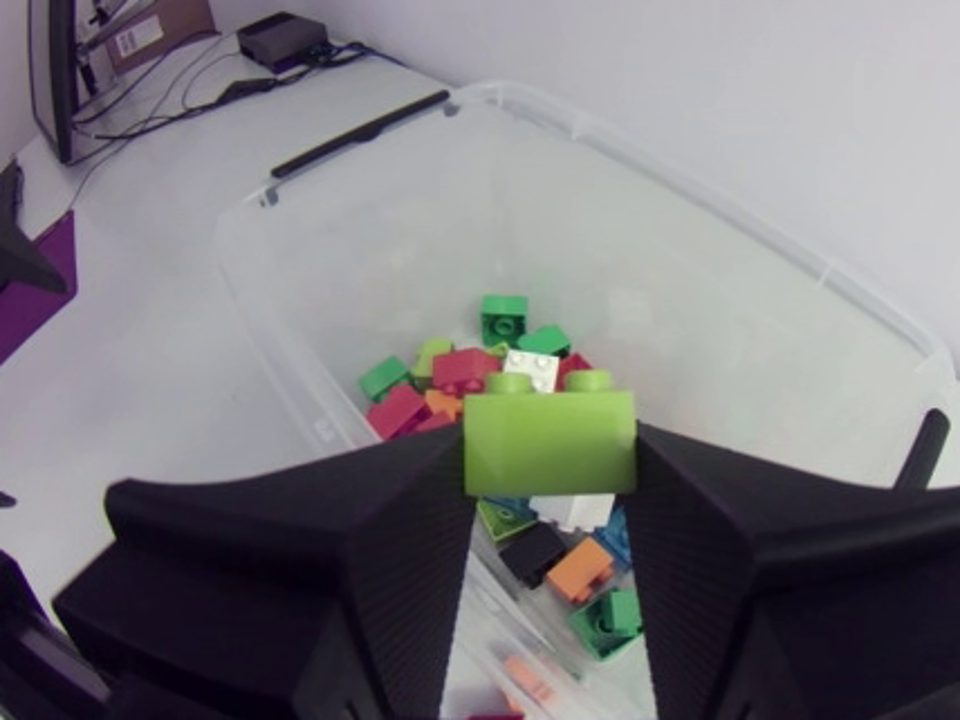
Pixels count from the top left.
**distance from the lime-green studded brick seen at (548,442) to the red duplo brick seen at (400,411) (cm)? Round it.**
20

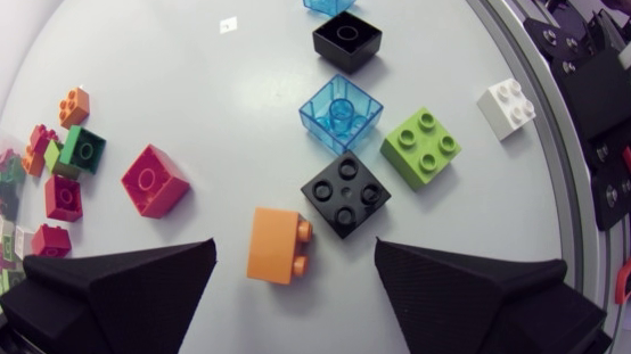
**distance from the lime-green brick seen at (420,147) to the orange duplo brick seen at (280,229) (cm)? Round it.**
8

